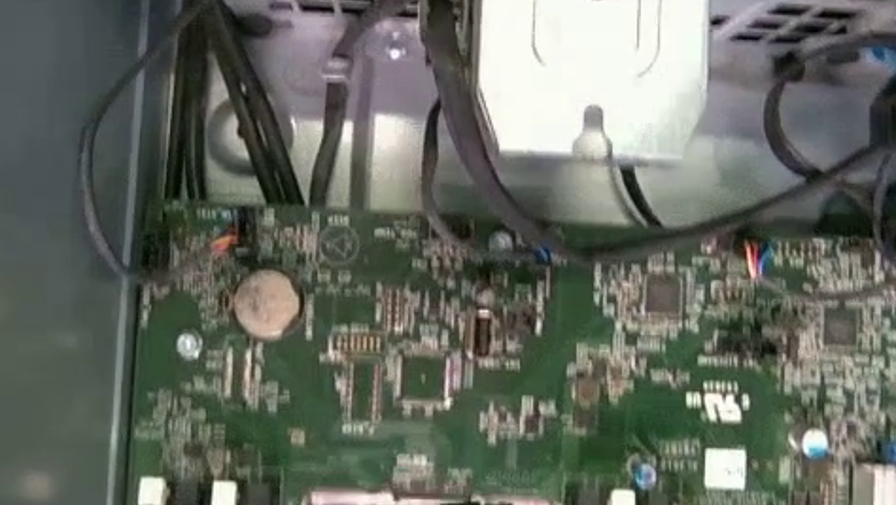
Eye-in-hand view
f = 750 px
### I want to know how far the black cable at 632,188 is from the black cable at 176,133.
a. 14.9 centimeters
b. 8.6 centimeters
a.

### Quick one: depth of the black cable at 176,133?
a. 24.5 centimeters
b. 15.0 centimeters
a.

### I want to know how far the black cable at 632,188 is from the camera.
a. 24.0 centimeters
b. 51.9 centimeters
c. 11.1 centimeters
a.

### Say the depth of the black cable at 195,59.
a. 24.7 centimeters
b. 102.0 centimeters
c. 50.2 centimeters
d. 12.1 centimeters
a.

